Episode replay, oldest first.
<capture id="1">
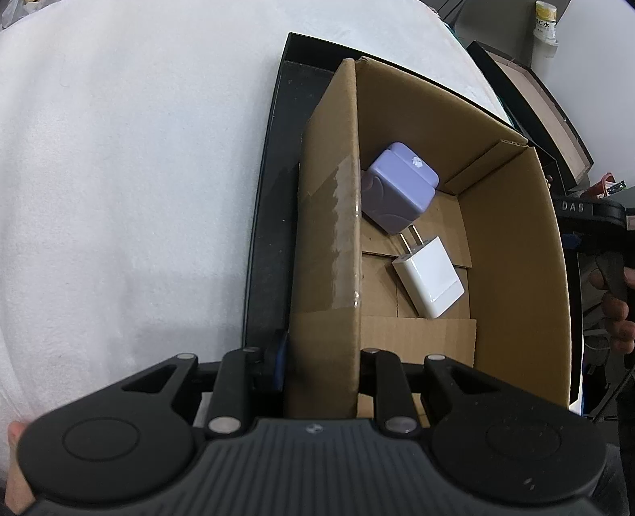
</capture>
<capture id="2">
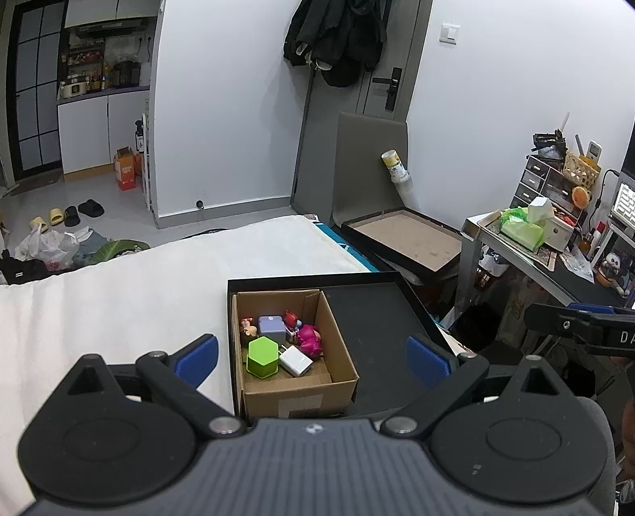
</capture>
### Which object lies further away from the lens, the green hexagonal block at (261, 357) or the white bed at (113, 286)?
The white bed.

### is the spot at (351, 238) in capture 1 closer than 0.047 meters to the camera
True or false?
False.

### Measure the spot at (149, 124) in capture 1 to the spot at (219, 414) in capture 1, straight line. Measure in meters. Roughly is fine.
0.21 meters.

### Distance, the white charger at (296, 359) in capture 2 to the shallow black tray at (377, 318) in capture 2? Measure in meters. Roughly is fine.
0.23 meters.

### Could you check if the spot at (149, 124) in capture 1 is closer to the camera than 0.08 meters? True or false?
False.

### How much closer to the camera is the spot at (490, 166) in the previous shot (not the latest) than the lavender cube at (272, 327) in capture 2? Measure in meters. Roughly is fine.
0.30 meters.

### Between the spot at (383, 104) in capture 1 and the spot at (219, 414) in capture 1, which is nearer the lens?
The spot at (219, 414) in capture 1.

